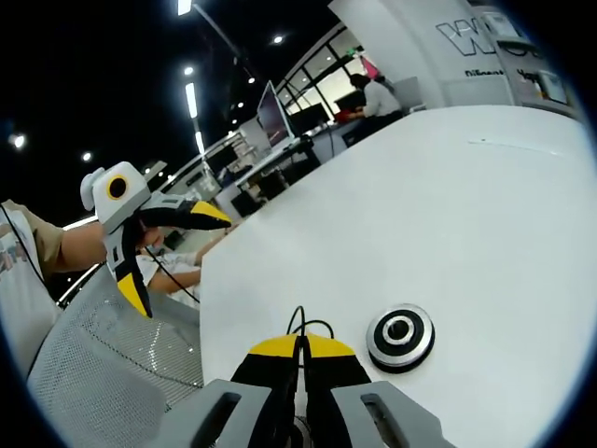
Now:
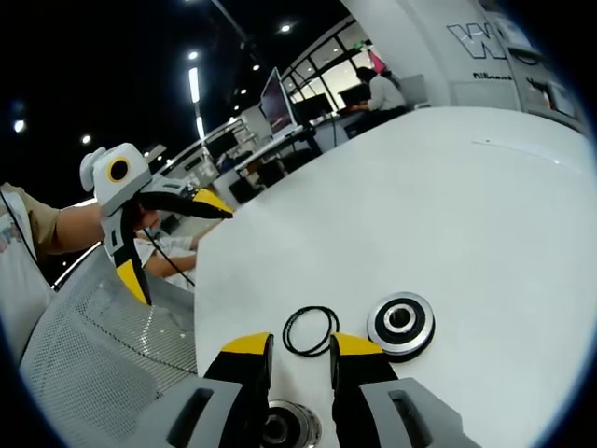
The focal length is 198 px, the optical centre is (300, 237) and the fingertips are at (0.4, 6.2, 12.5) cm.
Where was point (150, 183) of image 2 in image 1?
[150, 200]
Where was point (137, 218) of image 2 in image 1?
[139, 236]
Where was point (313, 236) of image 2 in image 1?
[314, 249]
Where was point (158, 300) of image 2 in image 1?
[162, 315]
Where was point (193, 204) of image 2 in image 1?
[192, 217]
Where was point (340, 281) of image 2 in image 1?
[341, 293]
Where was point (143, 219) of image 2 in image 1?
[145, 237]
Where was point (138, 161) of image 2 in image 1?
[136, 179]
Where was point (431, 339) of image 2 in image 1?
[431, 350]
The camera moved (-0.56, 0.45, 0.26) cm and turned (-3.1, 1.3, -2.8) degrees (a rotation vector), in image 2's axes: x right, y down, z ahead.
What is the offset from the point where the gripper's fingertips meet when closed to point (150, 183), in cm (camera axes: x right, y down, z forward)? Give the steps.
In image 1: (150, 200)
Lens distortion: too large to triangulate
Depth ≈ 18.4 cm
Right of the camera ≈ -18.3 cm
Down from the camera ≈ -6.6 cm
From the fingertips = (right, down, depth) - fingertips = (-18.3, -6.6, 18.4) - (0.4, 6.2, 12.5) = (-18.7, -12.8, 5.9) cm
Is that point where the fingertips would close? no
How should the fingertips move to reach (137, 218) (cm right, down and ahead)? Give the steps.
In image 1: (139, 236)
Lens distortion: too large to triangulate
Depth ≈ 19.4 cm
Right of the camera ≈ -21.4 cm
Down from the camera ≈ -2.4 cm
From the fingertips = (right, down, depth) - fingertips = (-21.4, -2.4, 19.4) - (0.4, 6.2, 12.5) = (-21.8, -8.6, 6.9) cm
Is that point where the fingertips would close? no
